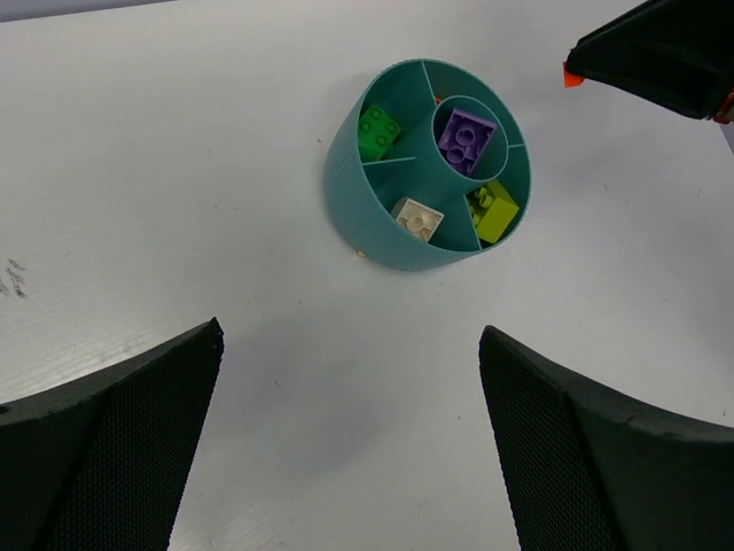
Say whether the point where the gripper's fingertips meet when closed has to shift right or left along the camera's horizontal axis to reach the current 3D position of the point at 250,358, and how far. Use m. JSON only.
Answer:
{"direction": "left", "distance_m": 0.079}

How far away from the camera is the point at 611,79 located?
0.26 m

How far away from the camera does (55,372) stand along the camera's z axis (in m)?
0.28

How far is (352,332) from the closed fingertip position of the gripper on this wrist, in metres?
0.22

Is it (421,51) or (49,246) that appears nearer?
(49,246)

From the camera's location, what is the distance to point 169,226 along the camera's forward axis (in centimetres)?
32.5

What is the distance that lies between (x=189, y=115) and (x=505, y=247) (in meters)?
0.31

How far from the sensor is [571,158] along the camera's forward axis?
50.8cm

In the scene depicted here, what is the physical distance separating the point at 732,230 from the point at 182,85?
704mm

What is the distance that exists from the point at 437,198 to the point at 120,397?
0.26 metres

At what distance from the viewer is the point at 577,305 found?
471 mm

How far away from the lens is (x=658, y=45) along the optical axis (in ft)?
0.79

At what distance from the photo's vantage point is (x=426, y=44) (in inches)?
17.78

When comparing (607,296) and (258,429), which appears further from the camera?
(607,296)

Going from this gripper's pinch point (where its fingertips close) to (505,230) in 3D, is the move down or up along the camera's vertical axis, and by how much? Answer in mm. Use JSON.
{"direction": "up", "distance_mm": 53}

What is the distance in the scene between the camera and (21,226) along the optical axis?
289mm

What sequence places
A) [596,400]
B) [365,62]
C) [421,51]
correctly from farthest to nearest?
[421,51] → [365,62] → [596,400]

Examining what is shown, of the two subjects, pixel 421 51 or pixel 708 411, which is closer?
pixel 421 51

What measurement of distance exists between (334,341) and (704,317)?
0.49m

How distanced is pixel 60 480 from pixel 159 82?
34.2 cm

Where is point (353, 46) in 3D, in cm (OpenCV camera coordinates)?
(-1.1, -21.6, 41.6)

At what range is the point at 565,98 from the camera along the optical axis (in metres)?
0.52

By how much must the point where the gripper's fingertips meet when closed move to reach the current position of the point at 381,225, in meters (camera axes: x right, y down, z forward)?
(0.017, -0.053, 0.155)

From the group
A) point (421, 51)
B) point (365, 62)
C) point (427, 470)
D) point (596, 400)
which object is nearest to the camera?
point (596, 400)

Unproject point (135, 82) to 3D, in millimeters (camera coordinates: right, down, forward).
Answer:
(-172, -147, 333)

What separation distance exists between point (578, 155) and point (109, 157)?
0.47 m

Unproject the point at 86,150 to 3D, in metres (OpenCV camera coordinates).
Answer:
(-0.196, -0.089, 0.312)
